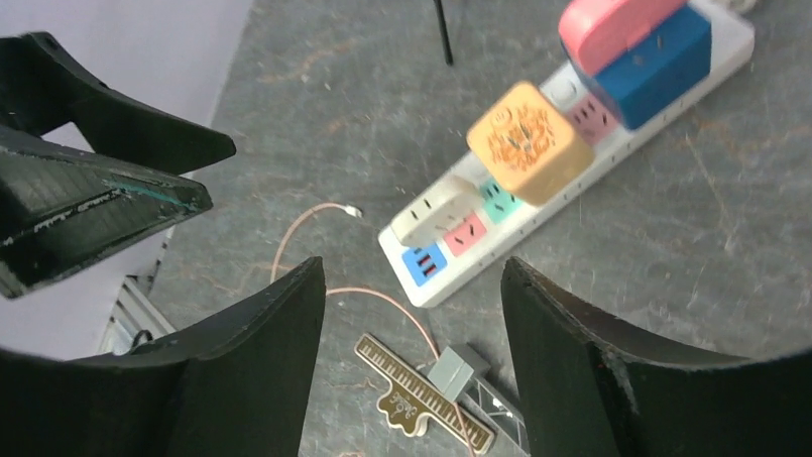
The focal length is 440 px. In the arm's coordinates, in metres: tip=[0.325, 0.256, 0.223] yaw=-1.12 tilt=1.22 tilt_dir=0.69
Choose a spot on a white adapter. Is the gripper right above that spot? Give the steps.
White adapter: pixel (447, 202)
Spot straight below the gripper: (572, 300)
Error right in the picture ≈ -0.056 m
Error up in the picture ≈ 0.063 m
Picture right, in the arm's axes = (cos(yaw), sin(yaw)) = (cos(-1.12), sin(-1.12)) = (0.436, -0.900)
Picture up, in the arm's axes = (-sin(yaw), cos(yaw)) = (0.900, 0.436)
Move = error right * picture right + error up * picture up = -0.056 * (0.436, -0.900) + 0.063 * (0.900, 0.436) = (0.032, 0.078) m
Goal = tip + move = (0.325, 0.256) + (0.032, 0.078) = (0.357, 0.334) m
Distance to move = sqrt(0.032^2 + 0.078^2) = 0.084 m
Lined up (within 0.02 m)? 0.084 >= 0.02, so no
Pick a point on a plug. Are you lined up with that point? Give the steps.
Plug: pixel (531, 149)
Spot straight below the gripper: (572, 300)
Error right in the picture ≈ 0.007 m, after correcting for the viewing angle (in raw pixels, the point is left of the landing spot)
Error up in the picture ≈ 0.085 m
Picture right, in the arm's axes = (cos(yaw), sin(yaw)) = (cos(-1.12), sin(-1.12)) = (0.436, -0.900)
Picture up, in the arm's axes = (-sin(yaw), cos(yaw)) = (0.900, 0.436)
Move = error right * picture right + error up * picture up = 0.007 * (0.436, -0.900) + 0.085 * (0.900, 0.436) = (0.080, 0.031) m
Goal = tip + move = (0.325, 0.256) + (0.080, 0.031) = (0.405, 0.287) m
Distance to move = sqrt(0.080^2 + 0.031^2) = 0.086 m
Lined up (within 0.02 m)? 0.086 >= 0.02, so no
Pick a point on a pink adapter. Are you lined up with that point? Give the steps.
Pink adapter: pixel (625, 3)
Spot straight below the gripper: (572, 300)
Error right in the picture ≈ 0.072 m
Error up in the picture ≈ 0.123 m
Picture right, in the arm's axes = (cos(yaw), sin(yaw)) = (cos(-1.12), sin(-1.12)) = (0.436, -0.900)
Picture up, in the arm's axes = (-sin(yaw), cos(yaw)) = (0.900, 0.436)
Move = error right * picture right + error up * picture up = 0.072 * (0.436, -0.900) + 0.123 * (0.900, 0.436) = (0.142, -0.011) m
Goal = tip + move = (0.325, 0.256) + (0.142, -0.011) = (0.467, 0.245) m
Distance to move = sqrt(0.142^2 + (-0.011)^2) = 0.142 m
Lined up (within 0.02 m)? 0.142 >= 0.02, so no
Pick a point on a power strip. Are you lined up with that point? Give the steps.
Power strip: pixel (450, 260)
Spot straight below the gripper: (572, 300)
Error right in the picture ≈ -0.084 m
Error up in the picture ≈ 0.033 m
Picture right, in the arm's axes = (cos(yaw), sin(yaw)) = (cos(-1.12), sin(-1.12)) = (0.436, -0.900)
Picture up, in the arm's axes = (-sin(yaw), cos(yaw)) = (0.900, 0.436)
Move = error right * picture right + error up * picture up = -0.084 * (0.436, -0.900) + 0.033 * (0.900, 0.436) = (-0.007, 0.090) m
Goal = tip + move = (0.325, 0.256) + (-0.007, 0.090) = (0.318, 0.346) m
Distance to move = sqrt((-0.007)^2 + 0.090^2) = 0.090 m
Lined up (within 0.02 m)? 0.090 >= 0.02, so no
